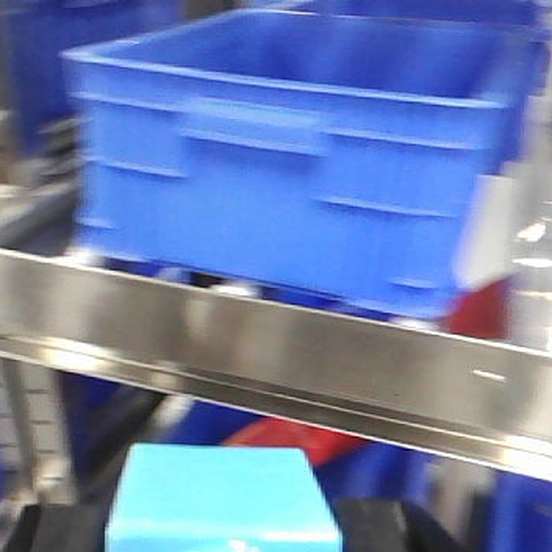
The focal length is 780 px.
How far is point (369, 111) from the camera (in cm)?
56.6
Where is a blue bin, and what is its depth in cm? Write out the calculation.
Location: (307, 152)
Endpoints: (85, 146), (480, 173)
Apparent span = sqrt((480 - 85)^2 + (173 - 146)^2) = 396 px
Real span ≈ 32.1 cm
Depth = focal length * real span / apparent span = 780 * 32.1 / 396 = 63.2 cm
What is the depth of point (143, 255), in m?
0.707
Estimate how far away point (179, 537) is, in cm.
9.9
